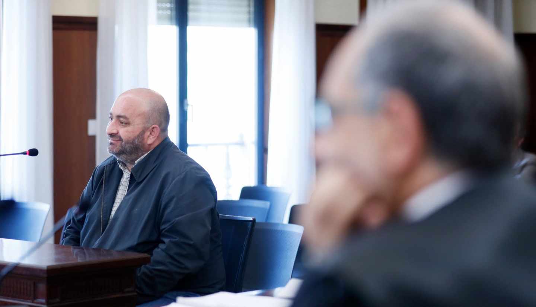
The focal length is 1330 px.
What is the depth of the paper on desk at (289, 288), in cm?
319.5
